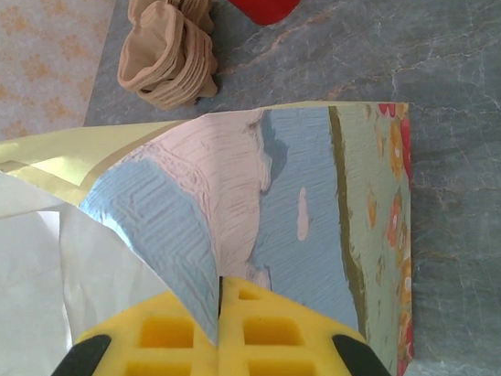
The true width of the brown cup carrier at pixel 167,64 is 13.4 cm.
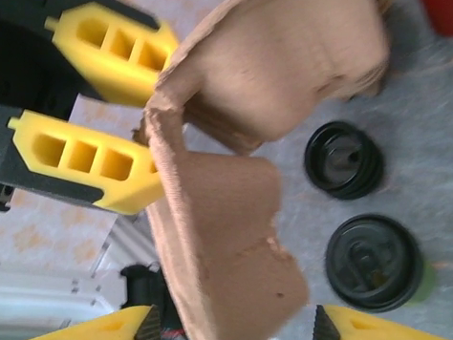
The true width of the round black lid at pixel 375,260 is 8.2 cm.
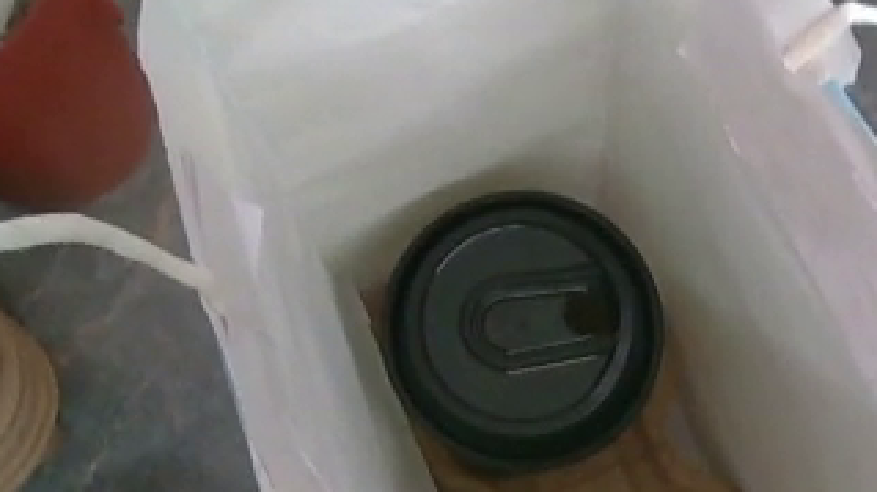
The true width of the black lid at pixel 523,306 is 8.5 cm.
